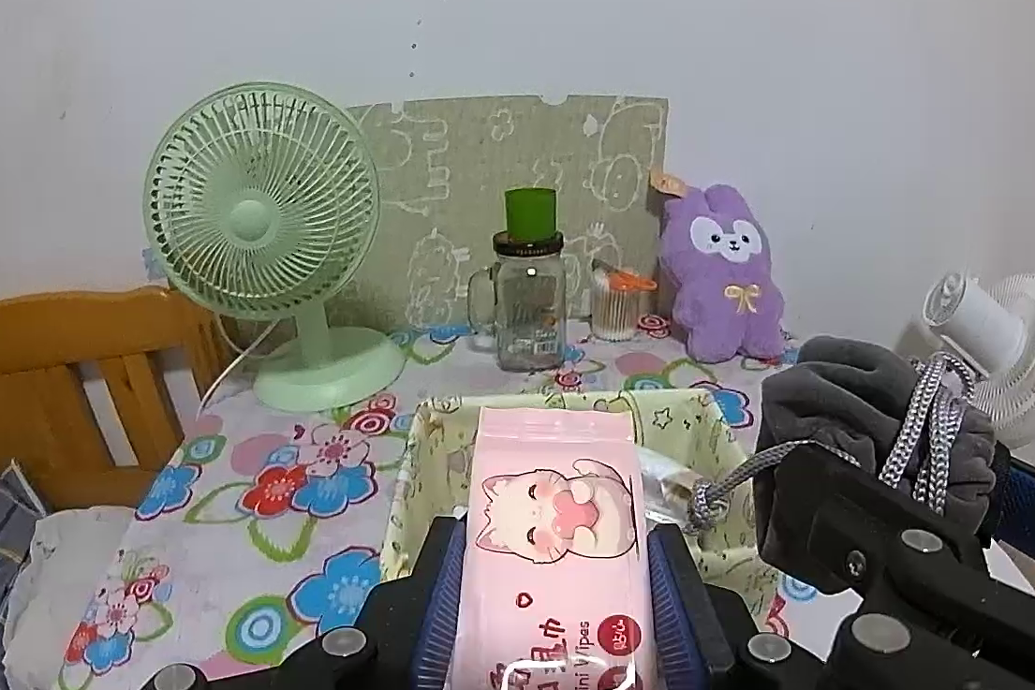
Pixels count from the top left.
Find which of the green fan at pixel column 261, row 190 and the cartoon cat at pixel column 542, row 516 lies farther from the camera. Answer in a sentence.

Given the green fan at pixel column 261, row 190 and the cartoon cat at pixel column 542, row 516, the farther one from the lens is the green fan.

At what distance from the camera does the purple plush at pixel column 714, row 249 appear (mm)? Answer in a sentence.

From the viewpoint of this photo, the purple plush at pixel column 714, row 249 is 622 mm away.

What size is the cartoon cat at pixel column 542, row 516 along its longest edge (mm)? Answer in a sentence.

Lengthwise, the cartoon cat at pixel column 542, row 516 comes in at around 32 mm.

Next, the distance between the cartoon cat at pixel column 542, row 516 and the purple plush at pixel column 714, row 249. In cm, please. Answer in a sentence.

The vector from the cartoon cat at pixel column 542, row 516 to the purple plush at pixel column 714, row 249 has a length of 56.3 cm.

